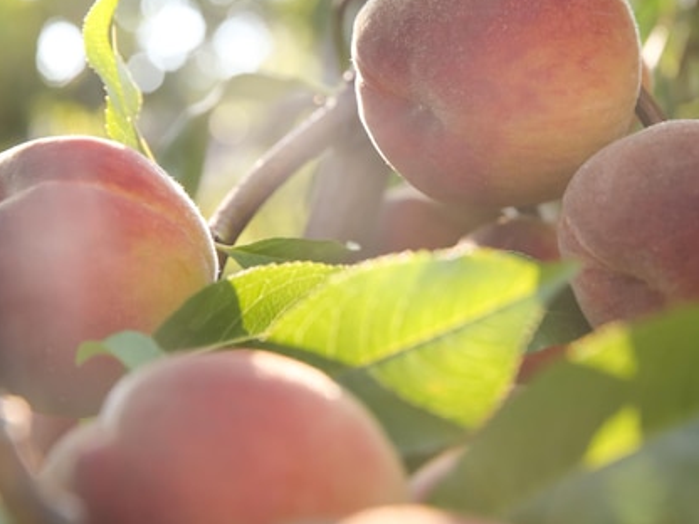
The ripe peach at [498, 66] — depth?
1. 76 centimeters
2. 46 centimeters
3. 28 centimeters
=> 2.
